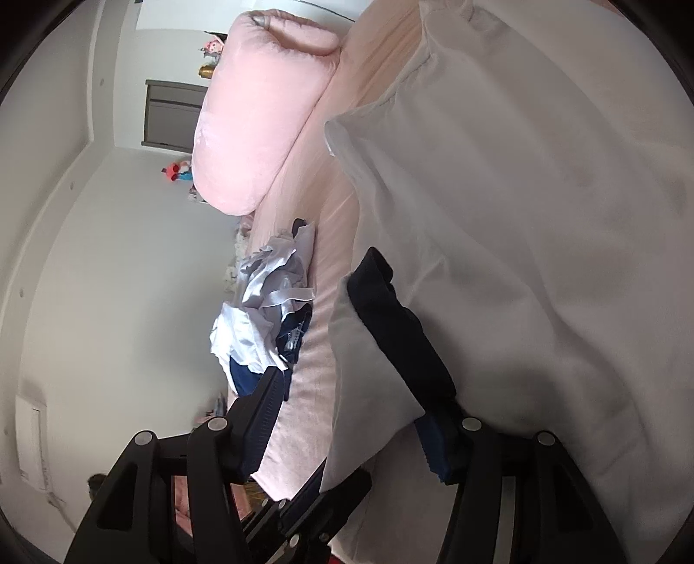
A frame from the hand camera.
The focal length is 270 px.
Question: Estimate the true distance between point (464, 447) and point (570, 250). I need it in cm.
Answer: 7.8 cm

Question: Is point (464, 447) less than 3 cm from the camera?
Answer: nope

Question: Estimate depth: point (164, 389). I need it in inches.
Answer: 62.6 in

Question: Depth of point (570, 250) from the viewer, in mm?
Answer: 70 mm

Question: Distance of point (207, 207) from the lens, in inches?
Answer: 91.5 in

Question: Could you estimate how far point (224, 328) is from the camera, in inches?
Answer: 13.5 in

